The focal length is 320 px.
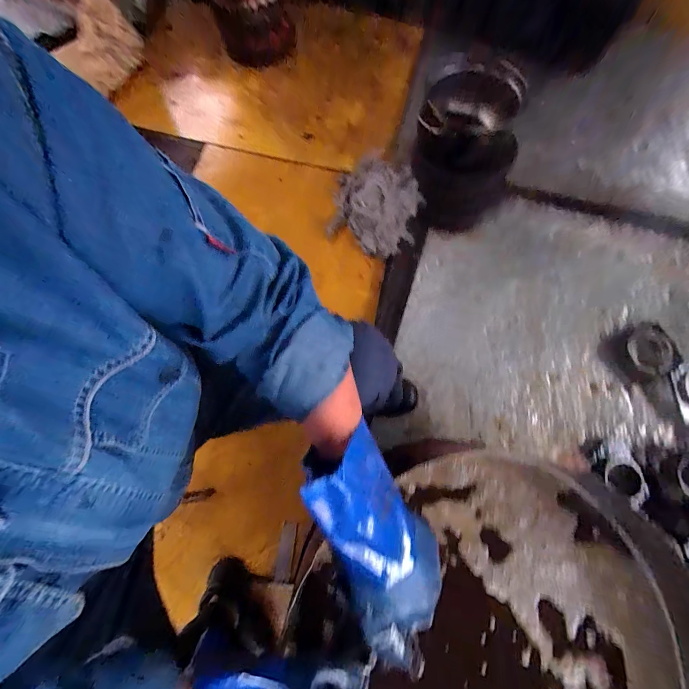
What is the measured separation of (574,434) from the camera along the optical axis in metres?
0.787

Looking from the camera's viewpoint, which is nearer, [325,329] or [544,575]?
[325,329]

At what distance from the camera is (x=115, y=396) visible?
0.234 metres

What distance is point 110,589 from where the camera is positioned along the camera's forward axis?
1.399 ft

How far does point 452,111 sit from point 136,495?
1.073m

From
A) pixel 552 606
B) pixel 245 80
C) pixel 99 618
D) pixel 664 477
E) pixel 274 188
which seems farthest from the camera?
pixel 245 80

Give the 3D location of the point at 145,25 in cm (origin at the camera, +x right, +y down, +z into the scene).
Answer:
(-69.3, -110.9, 110.4)

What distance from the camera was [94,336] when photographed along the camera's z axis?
0.193 metres

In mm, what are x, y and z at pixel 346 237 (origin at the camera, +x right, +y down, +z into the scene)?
(6, -329, 975)

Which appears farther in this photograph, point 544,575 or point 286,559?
point 286,559

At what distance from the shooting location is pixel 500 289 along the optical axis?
2.804 ft

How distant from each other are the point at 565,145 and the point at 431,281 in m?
0.647

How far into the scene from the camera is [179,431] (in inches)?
11.79

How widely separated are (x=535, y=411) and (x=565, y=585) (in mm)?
425

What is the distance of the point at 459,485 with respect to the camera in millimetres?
500

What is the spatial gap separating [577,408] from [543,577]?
485mm

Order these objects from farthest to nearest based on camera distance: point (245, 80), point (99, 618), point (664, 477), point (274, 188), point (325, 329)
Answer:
point (245, 80) > point (274, 188) > point (664, 477) > point (99, 618) > point (325, 329)

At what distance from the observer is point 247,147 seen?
1073mm

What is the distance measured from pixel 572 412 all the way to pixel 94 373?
0.962 m

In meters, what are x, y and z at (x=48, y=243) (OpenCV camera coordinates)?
(-0.142, -0.049, 0.152)

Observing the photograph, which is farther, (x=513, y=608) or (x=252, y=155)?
(x=252, y=155)

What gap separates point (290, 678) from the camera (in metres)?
0.356

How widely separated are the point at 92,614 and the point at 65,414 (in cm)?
39.3
